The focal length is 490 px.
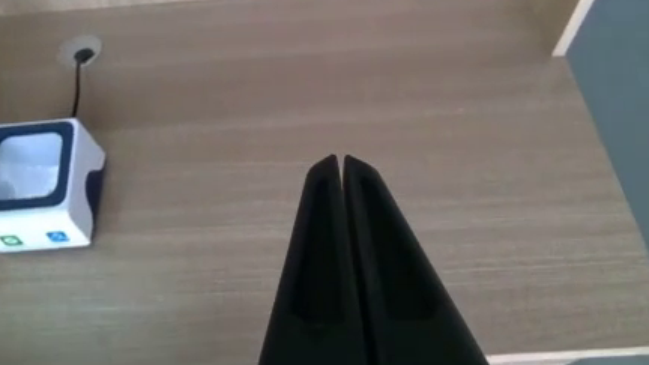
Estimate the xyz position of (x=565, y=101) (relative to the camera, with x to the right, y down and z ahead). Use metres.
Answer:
(0.263, -0.088, 0.555)

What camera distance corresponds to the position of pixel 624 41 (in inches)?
64.02

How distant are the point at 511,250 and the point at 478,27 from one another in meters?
0.296

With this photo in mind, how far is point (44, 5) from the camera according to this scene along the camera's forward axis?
2.095 ft

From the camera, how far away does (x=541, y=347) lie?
1.359 ft

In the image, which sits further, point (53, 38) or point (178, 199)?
point (53, 38)

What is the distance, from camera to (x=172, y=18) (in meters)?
0.637

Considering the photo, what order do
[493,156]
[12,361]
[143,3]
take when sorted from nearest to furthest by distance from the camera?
[12,361]
[493,156]
[143,3]

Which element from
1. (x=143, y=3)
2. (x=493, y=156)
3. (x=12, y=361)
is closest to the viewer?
(x=12, y=361)

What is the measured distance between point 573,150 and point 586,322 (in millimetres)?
181

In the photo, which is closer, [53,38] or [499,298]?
[499,298]

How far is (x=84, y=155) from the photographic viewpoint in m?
0.468

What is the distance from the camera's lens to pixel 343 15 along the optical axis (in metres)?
0.634

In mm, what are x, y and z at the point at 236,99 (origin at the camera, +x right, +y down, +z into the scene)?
(-102, -94, 562)

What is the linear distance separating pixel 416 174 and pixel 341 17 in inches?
9.82

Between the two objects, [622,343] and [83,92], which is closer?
[622,343]

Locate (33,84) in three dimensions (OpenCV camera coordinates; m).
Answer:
(-0.355, -0.119, 0.581)

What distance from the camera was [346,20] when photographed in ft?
2.062

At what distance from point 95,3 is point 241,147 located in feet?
1.037

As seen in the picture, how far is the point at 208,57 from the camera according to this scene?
0.600 m

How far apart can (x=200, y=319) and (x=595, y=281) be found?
13.82 inches

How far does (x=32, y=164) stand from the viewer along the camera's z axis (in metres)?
0.445

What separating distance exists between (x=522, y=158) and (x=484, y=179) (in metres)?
0.049
